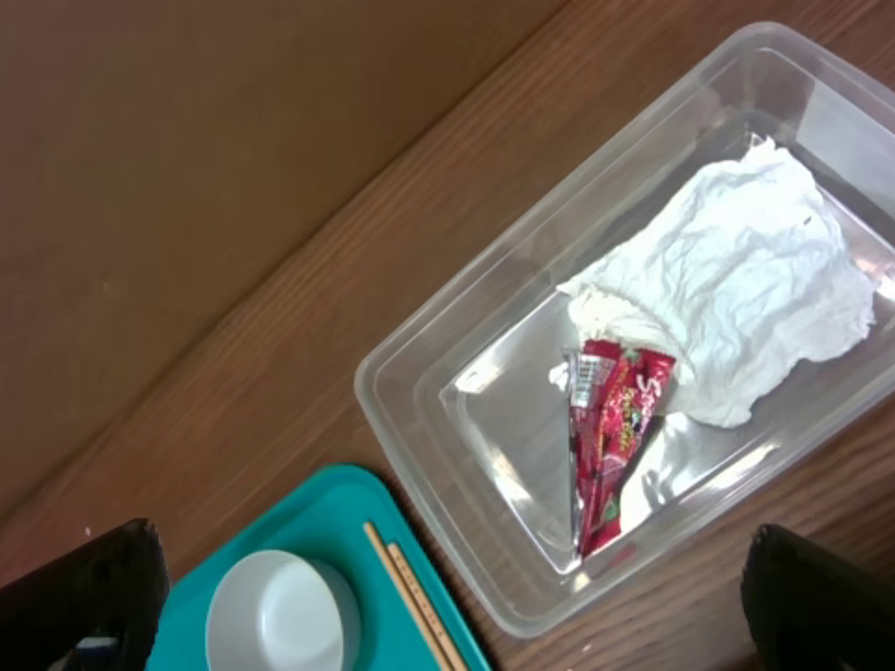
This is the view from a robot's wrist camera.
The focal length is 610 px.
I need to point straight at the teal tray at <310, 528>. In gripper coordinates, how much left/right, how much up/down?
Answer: Left: 0.116 metres, down: 0.275 metres.
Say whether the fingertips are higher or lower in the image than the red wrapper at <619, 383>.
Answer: Lower.
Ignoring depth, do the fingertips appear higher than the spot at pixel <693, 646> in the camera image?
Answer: Yes.
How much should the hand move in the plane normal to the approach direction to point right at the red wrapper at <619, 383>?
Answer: Right: 0.099 metres, down: 0.107 metres.
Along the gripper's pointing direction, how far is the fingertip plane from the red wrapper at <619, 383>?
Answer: About 0.247 metres.
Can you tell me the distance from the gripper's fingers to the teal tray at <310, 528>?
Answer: About 0.428 metres.
